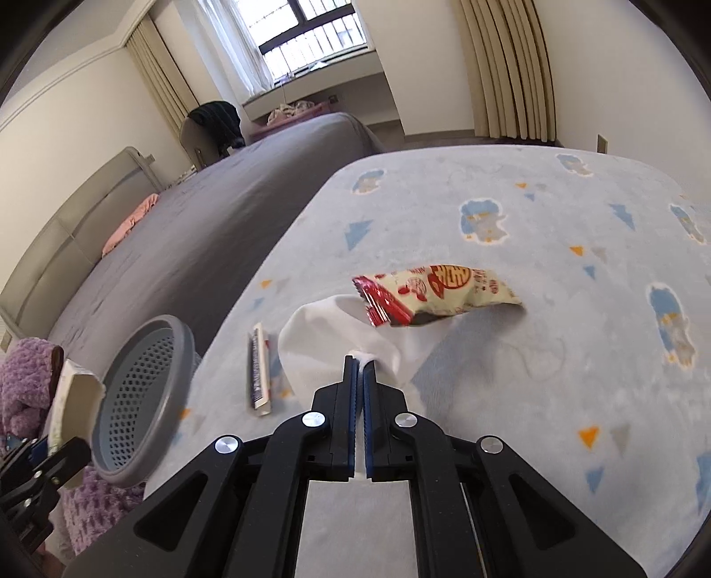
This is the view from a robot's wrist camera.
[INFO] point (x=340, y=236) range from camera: 12.9in
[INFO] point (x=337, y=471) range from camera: 2.6in
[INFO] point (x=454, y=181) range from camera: 13.2in
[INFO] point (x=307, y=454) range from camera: 2.7in
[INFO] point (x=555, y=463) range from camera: 4.4in
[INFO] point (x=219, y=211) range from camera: 21.9in
